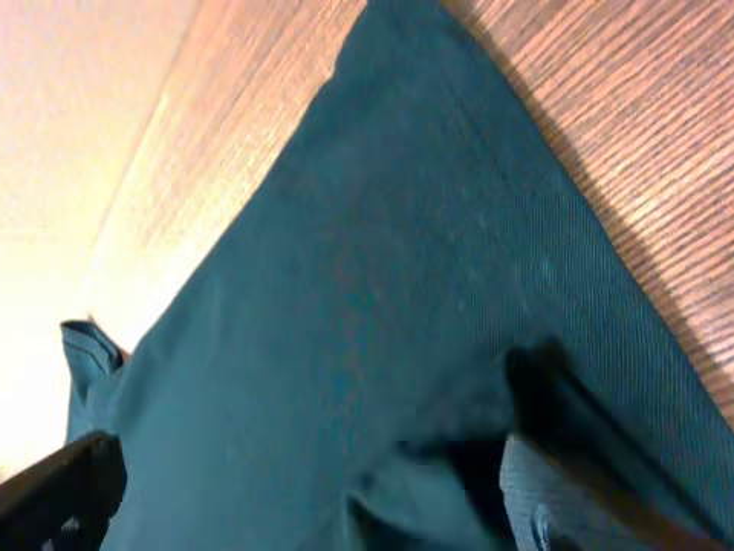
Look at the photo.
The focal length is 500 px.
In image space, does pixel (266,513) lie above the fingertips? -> no
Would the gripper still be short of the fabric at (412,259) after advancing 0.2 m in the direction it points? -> no
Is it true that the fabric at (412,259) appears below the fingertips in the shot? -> no
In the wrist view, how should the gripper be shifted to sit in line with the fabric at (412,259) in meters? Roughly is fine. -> right: 0.04 m and up: 0.00 m
